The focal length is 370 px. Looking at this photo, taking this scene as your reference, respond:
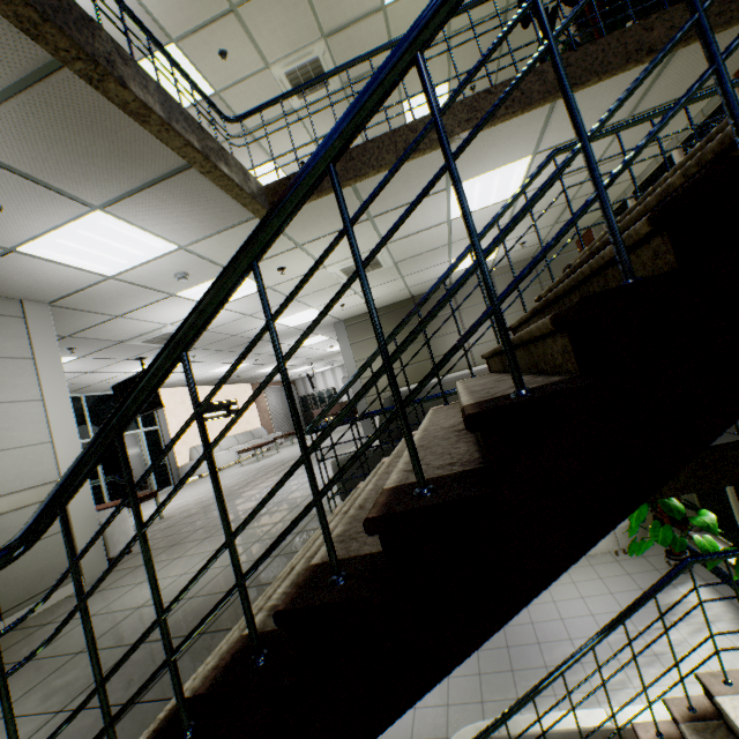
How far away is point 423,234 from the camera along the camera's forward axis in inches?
224

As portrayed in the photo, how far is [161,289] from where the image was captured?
499 cm

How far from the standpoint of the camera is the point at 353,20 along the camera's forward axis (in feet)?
18.8

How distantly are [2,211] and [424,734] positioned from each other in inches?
295

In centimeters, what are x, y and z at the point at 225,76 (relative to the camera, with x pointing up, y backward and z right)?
(479, -605, -235)

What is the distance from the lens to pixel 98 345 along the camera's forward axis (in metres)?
6.54

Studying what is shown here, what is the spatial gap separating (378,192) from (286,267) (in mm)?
4774

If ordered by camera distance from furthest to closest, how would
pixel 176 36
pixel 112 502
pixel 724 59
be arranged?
pixel 112 502
pixel 176 36
pixel 724 59

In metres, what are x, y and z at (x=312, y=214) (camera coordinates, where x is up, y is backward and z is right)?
(1.76, -4.18, -0.65)

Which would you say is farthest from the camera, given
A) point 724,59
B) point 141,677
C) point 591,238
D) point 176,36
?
point 591,238

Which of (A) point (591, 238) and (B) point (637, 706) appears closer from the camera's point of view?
(B) point (637, 706)

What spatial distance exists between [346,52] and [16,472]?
298 inches

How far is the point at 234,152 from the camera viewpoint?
775 centimetres

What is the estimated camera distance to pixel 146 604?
3035mm

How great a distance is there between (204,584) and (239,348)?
744 centimetres

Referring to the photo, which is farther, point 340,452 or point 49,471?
point 340,452

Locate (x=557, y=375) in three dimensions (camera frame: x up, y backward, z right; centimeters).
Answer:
(-2, -113, 57)

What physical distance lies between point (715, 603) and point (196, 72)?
11747 millimetres

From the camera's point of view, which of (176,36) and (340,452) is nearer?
(176,36)

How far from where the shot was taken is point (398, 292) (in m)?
8.76

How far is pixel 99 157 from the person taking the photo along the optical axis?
2623 millimetres

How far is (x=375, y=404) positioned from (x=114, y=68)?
326 inches

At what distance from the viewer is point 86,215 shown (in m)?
3.19
